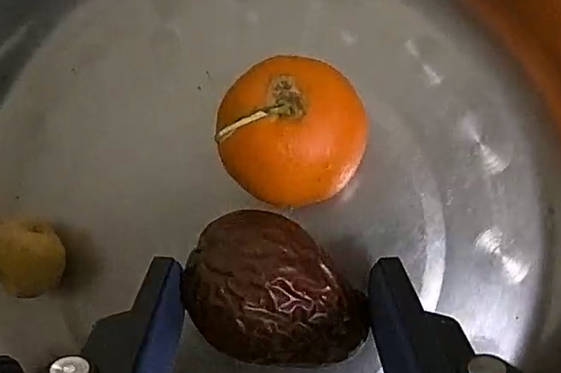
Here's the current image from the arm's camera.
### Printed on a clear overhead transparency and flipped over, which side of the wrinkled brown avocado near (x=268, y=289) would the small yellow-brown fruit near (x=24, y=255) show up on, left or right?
Right

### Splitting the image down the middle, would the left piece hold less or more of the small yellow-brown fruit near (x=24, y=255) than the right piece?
More

